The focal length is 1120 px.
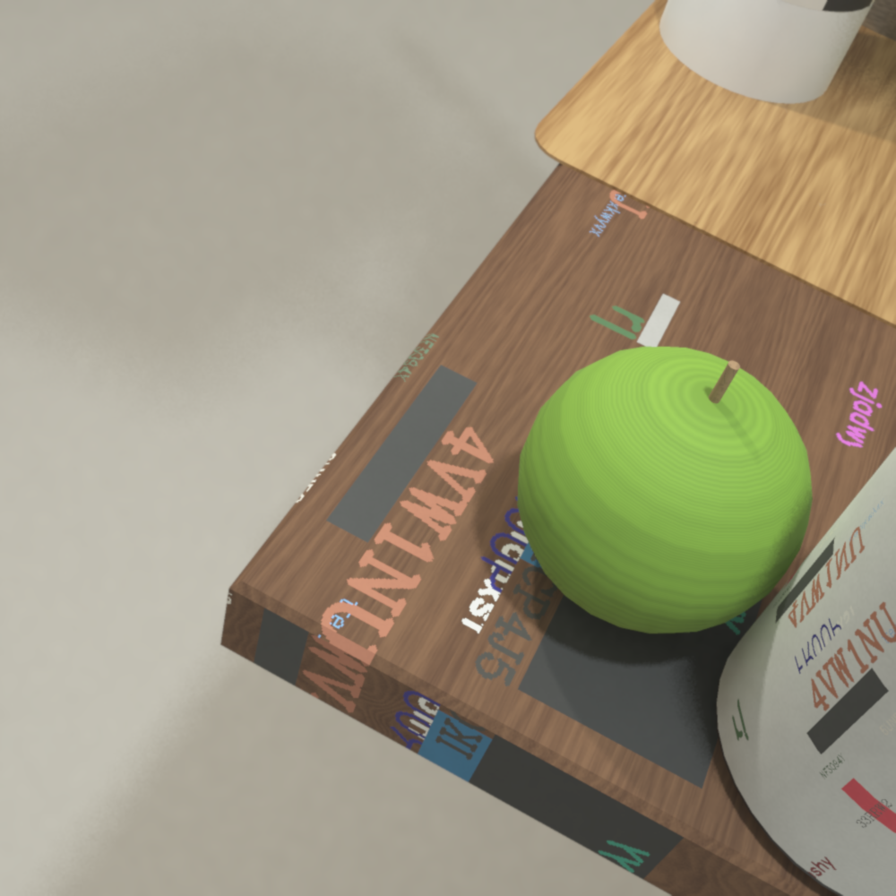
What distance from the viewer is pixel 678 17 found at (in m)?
0.45

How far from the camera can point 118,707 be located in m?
0.96

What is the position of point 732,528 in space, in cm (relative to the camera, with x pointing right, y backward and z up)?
(5.7, -22.5, -1.6)

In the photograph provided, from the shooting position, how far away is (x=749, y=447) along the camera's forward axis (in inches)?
9.01

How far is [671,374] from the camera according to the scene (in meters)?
0.24

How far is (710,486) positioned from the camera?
0.22 meters

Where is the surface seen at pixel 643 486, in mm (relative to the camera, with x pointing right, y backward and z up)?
(39, -225, -8)

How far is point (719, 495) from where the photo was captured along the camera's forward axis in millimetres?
224

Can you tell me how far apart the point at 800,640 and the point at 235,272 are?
1201 millimetres

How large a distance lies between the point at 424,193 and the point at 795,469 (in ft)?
4.44

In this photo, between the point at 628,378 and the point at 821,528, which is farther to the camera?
the point at 821,528

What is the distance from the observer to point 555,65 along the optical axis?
6.074ft

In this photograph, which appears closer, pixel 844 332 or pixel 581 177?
pixel 844 332

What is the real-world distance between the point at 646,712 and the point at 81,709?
800mm

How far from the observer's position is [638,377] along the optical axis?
237 mm

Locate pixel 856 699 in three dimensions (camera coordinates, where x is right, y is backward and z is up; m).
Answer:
(0.074, -0.203, -0.045)

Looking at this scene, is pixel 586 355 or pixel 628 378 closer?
pixel 628 378

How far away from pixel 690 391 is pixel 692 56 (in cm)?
26.6

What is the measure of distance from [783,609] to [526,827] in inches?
31.44

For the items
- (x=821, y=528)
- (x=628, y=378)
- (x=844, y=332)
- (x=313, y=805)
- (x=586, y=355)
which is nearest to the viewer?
(x=628, y=378)

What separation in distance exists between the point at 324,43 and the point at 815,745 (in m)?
1.69

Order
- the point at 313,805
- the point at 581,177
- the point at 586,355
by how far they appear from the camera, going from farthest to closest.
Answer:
1. the point at 313,805
2. the point at 581,177
3. the point at 586,355

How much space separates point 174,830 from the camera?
2.959ft
